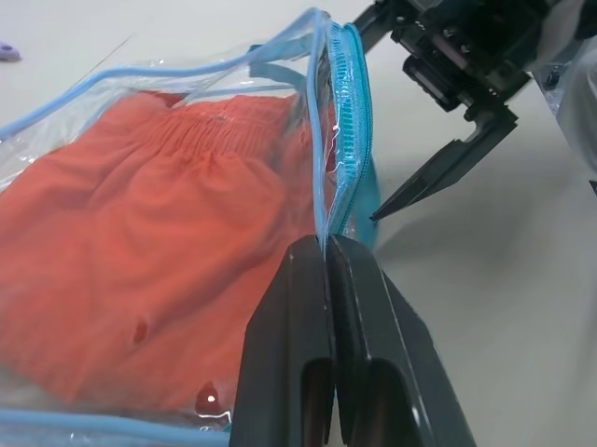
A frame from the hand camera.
Check which of pixel [173, 222] and pixel [259, 338] is farther from the camera.
Answer: Of pixel [173, 222] and pixel [259, 338], the one with the larger depth is pixel [173, 222].
When you look at this picture and think about how far things are from the camera, which would you say is nearer, pixel [492, 73] or pixel [372, 243]?
Answer: Comparing how far pixel [492, 73] and pixel [372, 243] are from the camera, the nearer is pixel [492, 73].
In this photo, does pixel [579, 302] lie less than 10 in from the point the shot was taken from?
Answer: yes
Say how far pixel [173, 222] is from pixel [173, 162].
Answer: From pixel [173, 222] to pixel [173, 162] it is 1.5 in.
Assess if pixel [173, 162] is at a larger distance from the camera than pixel [499, 53].
Answer: yes
